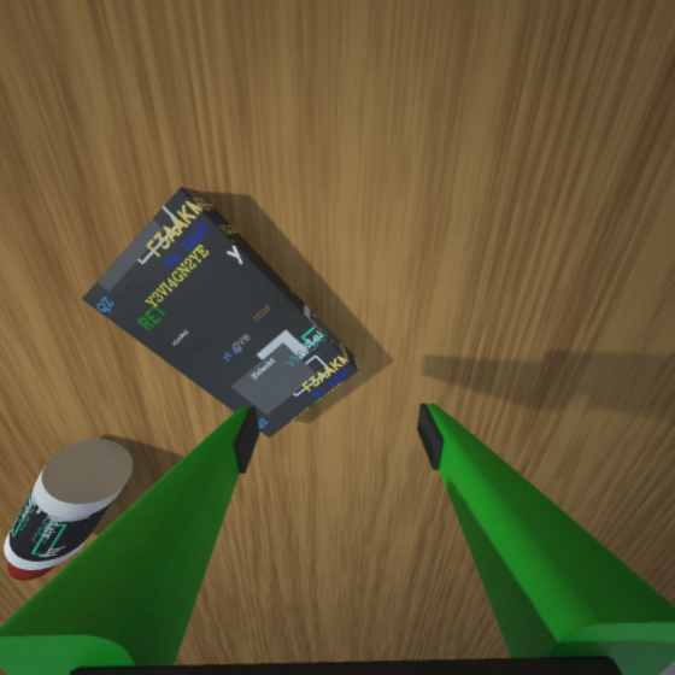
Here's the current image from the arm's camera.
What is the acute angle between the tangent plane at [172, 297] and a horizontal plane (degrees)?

0

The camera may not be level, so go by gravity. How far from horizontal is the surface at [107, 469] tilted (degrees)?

90

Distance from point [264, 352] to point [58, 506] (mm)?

151

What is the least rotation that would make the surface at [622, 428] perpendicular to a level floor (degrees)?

90

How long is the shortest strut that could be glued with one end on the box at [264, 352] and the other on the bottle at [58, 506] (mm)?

94

